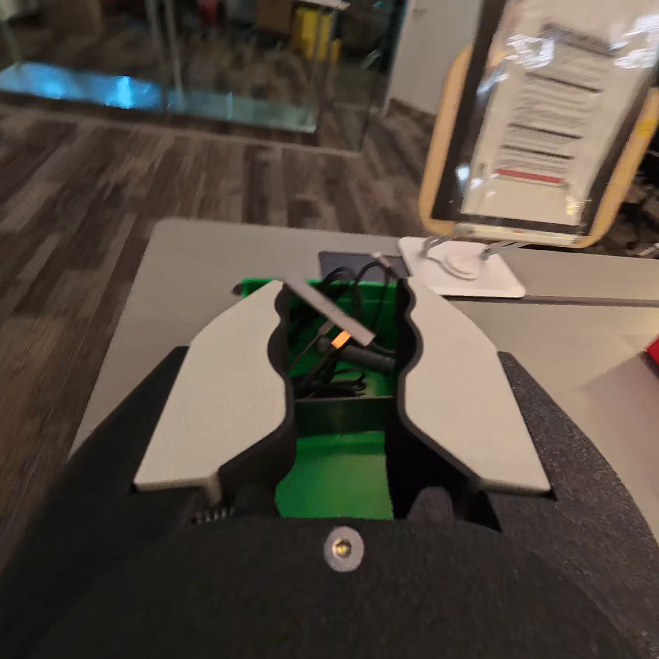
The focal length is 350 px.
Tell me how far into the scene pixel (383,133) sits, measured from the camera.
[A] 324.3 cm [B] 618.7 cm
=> [A] 324.3 cm
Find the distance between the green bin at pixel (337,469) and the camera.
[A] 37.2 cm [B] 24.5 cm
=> [A] 37.2 cm
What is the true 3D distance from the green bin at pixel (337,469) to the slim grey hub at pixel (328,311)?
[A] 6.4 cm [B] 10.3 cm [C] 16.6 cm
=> [C] 16.6 cm
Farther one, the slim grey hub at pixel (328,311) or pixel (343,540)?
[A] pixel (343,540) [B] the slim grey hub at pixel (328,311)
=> [B] the slim grey hub at pixel (328,311)
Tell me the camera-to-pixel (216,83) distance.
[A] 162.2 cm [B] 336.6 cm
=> [B] 336.6 cm
